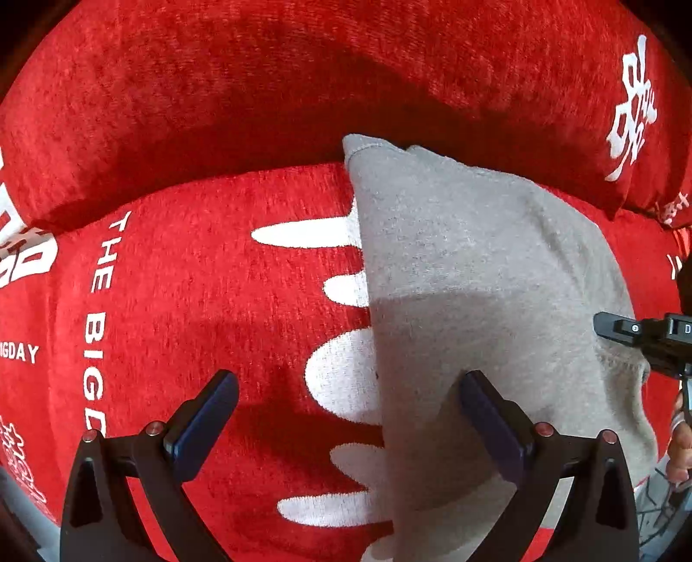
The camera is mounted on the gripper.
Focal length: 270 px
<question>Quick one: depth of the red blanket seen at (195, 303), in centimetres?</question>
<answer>~16.2 cm</answer>
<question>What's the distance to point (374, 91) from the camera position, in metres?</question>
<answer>~0.148 m</answer>
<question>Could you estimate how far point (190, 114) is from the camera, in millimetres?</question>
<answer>~140 mm</answer>
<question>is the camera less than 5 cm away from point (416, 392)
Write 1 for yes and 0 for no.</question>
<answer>0</answer>
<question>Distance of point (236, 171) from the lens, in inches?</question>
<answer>~8.0 in</answer>
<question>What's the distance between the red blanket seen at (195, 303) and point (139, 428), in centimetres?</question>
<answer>~10.8 cm</answer>
